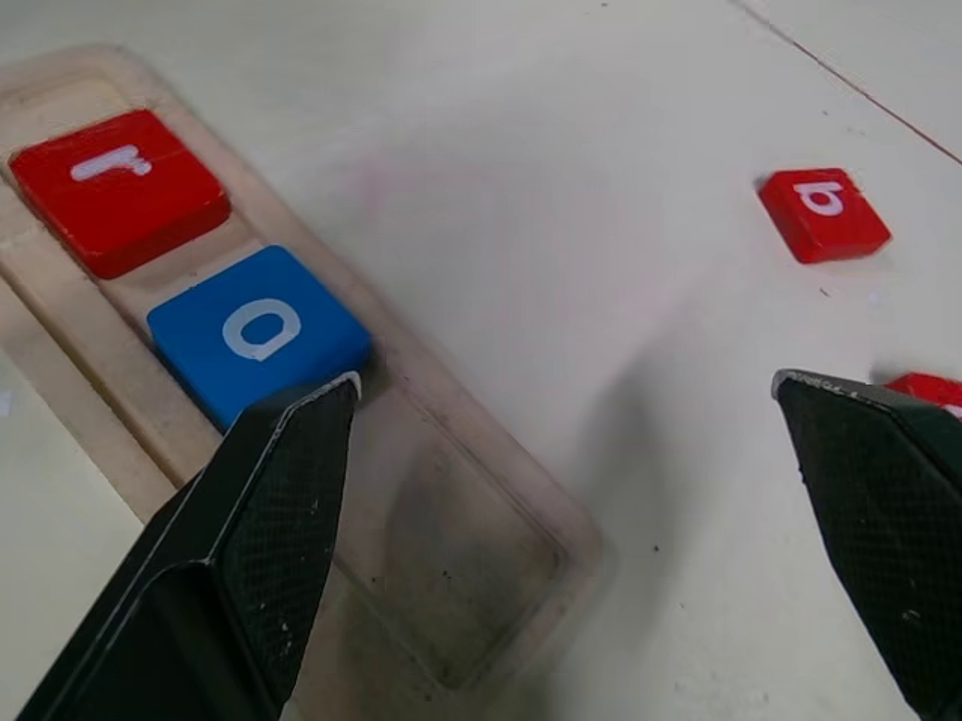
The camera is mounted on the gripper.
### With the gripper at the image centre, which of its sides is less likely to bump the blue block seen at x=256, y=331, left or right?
Right

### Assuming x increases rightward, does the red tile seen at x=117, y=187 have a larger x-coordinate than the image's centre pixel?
No

